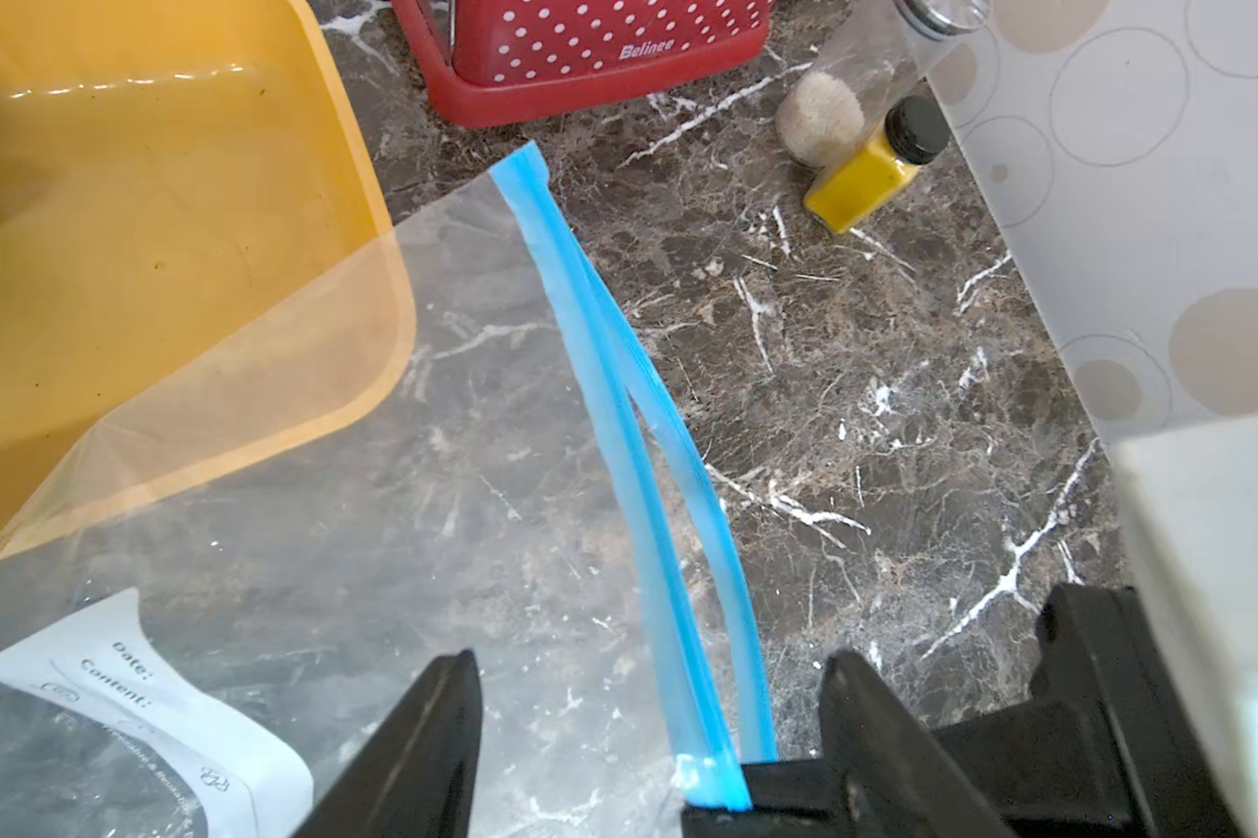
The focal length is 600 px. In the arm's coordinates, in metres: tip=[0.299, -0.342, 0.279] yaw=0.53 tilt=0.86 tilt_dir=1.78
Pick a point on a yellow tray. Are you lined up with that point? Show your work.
Yellow tray: at (165, 46)
Spot straight below the gripper: (478, 605)
Gap right in the picture ≈ -0.195 m
Gap up in the picture ≈ 0.274 m
Picture right, in the arm's axes = (cos(yaw), sin(yaw)) = (cos(0.53), sin(0.53)) = (0.863, 0.506)
Picture up, in the arm's axes = (-sin(yaw), cos(yaw)) = (-0.506, 0.863)
Move = gap right * picture right + gap up * picture up = -0.195 * (0.863, 0.506) + 0.274 * (-0.506, 0.863) = (-0.307, 0.138) m
Goal = tip + move = (0.299, -0.342) + (-0.307, 0.138) = (-0.008, -0.204) m
Distance to move = sqrt((-0.307)^2 + 0.138^2) = 0.337 m
Lined up (within 0.02 m)? 0.337 >= 0.02, so no
